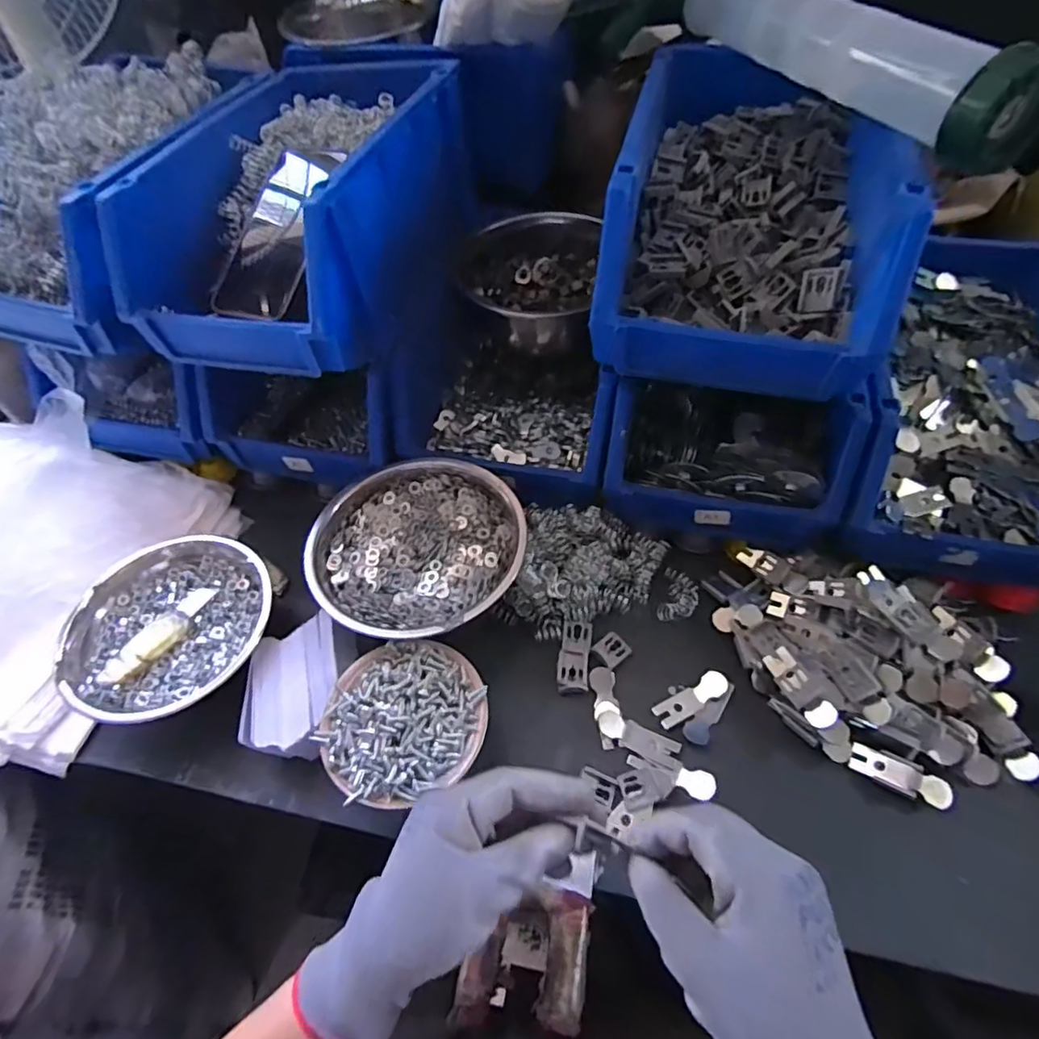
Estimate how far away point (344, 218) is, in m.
0.469
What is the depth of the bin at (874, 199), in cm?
47.2
